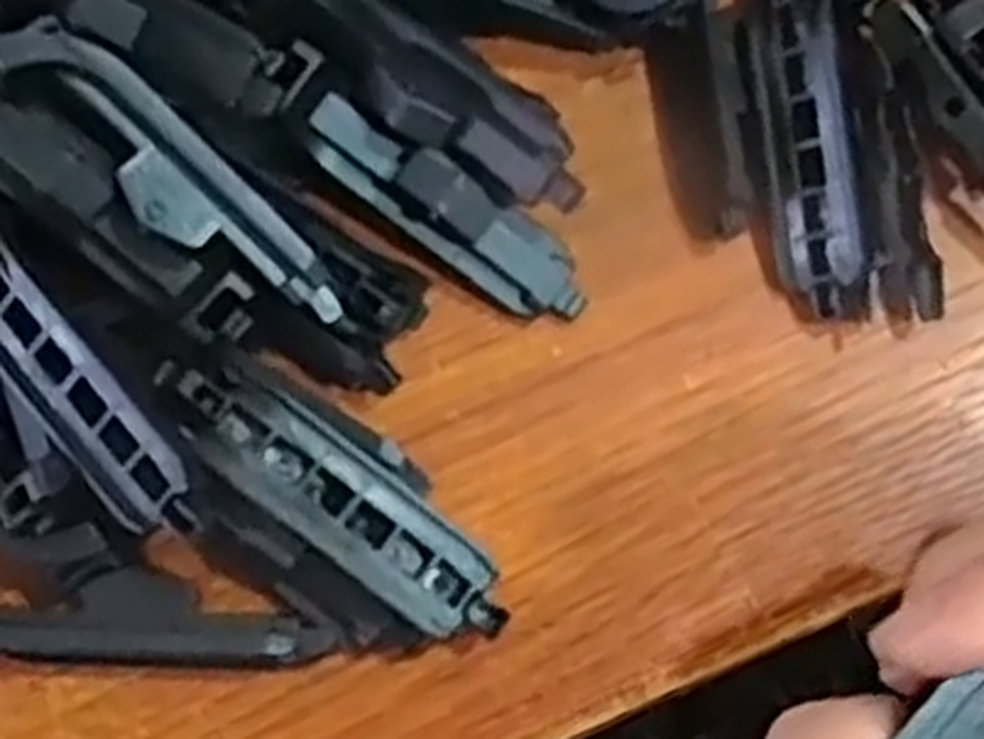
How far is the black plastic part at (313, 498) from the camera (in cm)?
25.3
